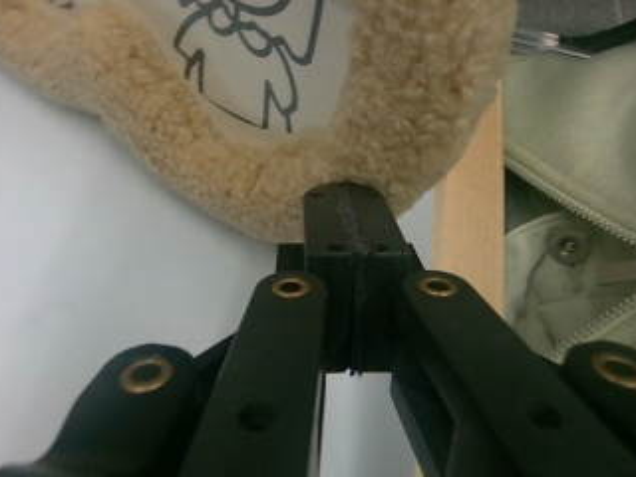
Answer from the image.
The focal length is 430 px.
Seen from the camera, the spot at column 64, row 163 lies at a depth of 15.4 cm.
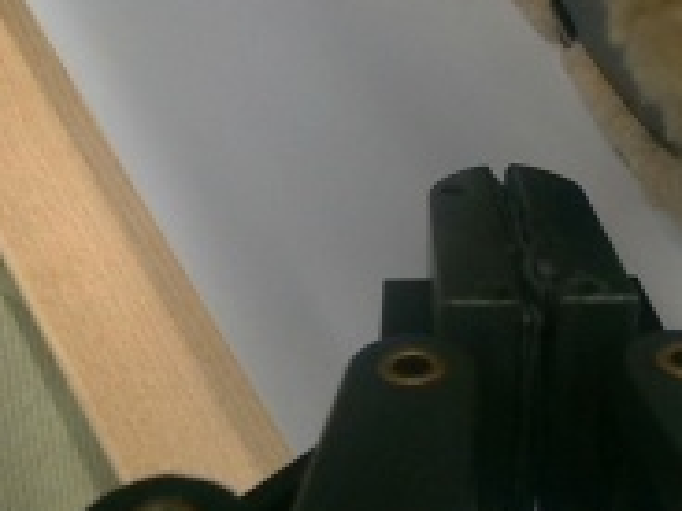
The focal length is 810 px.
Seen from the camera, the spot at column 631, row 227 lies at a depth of 15.7 cm.
